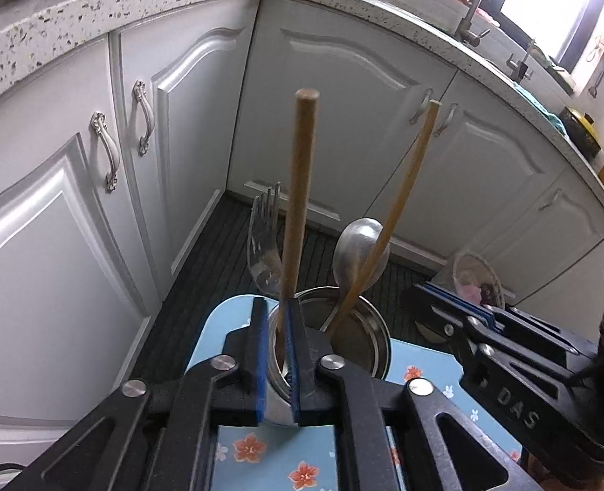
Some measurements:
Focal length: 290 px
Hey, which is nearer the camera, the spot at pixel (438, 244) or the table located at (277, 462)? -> The table located at (277, 462).
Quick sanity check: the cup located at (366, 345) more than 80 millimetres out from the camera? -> Yes.
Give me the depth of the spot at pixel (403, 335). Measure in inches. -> 34.6 inches.
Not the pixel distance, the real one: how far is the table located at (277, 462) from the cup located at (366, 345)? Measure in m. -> 0.142 metres.
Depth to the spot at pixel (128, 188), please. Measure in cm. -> 30.3 centimetres.
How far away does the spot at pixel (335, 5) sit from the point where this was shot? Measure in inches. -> 15.5 inches.
